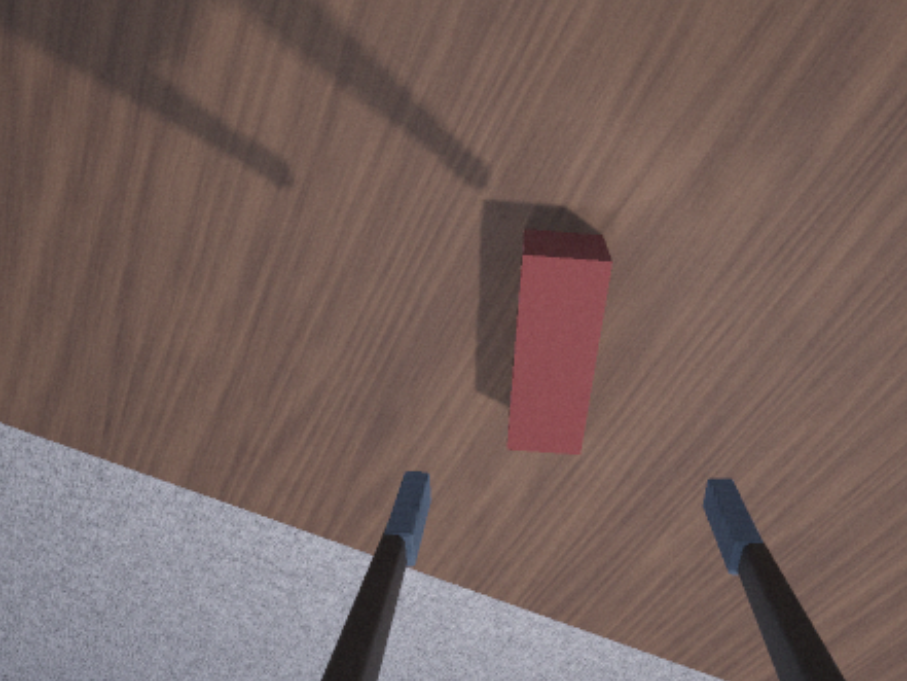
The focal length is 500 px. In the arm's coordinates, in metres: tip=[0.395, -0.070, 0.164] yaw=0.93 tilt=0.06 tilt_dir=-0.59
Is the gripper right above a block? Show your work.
Block: at (556, 338)
Spot straight below the gripper: (554, 322)
Error right in the image ≈ 0.001 m
Error up in the image ≈ -0.008 m
Image right, in the arm's axes = (cos(yaw), sin(yaw)) = (cos(0.93), sin(0.93)) = (0.598, 0.802)
Image up, in the arm's axes = (-sin(yaw), cos(yaw)) = (-0.802, 0.598)
Move = error right × image right + error up × image up = 0.001 × (0.598, 0.802) + (-0.008) × (-0.802, 0.598) = (0.007, -0.004) m
New position = tip + move = (0.395, -0.070) + (0.007, -0.004) = (0.402, -0.074) m
Length of the move = √(0.007² + (-0.004)²) = 0.008 m
Lined up (within 0.02 m)? 0.008 < 0.02, so yes
